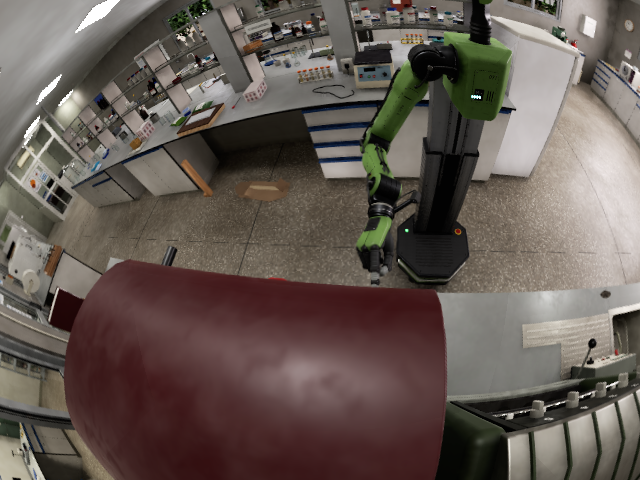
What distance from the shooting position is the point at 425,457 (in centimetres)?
9.8

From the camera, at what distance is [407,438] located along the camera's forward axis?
110 mm

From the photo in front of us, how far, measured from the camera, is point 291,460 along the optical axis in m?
0.11

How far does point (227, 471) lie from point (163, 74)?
3.20 meters

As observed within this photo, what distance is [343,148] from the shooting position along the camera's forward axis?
1856 millimetres

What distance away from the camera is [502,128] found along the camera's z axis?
1.30m

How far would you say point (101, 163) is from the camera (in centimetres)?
266.5

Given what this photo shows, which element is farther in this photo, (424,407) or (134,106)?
(134,106)

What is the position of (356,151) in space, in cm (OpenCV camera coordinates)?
(29.4, -71.3, 186.0)

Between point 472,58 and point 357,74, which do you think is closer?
point 472,58

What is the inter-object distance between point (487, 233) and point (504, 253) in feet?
0.72

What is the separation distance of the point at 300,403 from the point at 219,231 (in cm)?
244.5

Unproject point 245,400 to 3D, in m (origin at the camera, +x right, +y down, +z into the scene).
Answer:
(-0.054, 0.117, 0.146)

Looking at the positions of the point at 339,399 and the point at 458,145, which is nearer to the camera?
the point at 339,399

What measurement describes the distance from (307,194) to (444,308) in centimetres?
179.1

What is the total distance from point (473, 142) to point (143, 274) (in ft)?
3.87

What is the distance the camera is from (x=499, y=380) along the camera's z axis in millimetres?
546

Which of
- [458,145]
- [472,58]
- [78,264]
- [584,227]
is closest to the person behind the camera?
[472,58]

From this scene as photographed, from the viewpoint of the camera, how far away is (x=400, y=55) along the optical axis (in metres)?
1.76

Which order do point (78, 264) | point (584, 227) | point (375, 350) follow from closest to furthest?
point (375, 350) < point (584, 227) < point (78, 264)

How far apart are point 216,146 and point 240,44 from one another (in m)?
1.60

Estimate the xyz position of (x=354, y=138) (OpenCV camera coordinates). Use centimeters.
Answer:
(26.4, -77.8, 174.5)

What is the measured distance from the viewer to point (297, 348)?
0.17 meters
